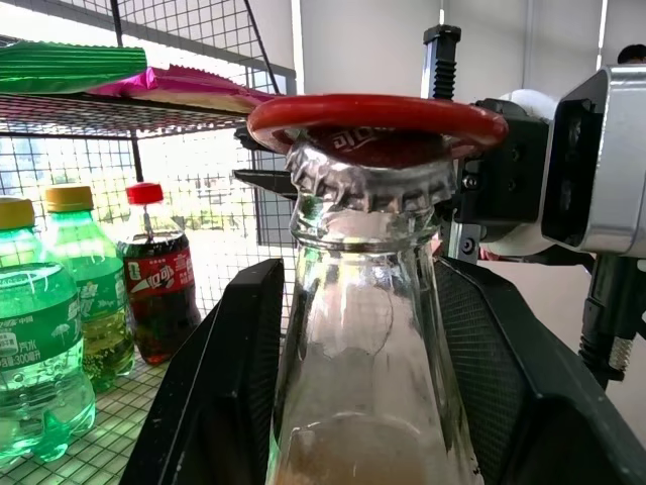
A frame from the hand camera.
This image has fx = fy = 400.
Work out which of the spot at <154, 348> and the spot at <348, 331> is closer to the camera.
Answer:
the spot at <348, 331>
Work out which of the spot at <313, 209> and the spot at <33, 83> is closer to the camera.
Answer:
the spot at <313, 209>
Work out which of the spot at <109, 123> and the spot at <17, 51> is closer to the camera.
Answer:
the spot at <17, 51>
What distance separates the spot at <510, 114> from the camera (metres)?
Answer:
0.13 meters
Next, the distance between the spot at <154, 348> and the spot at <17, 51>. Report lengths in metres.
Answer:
0.27 meters
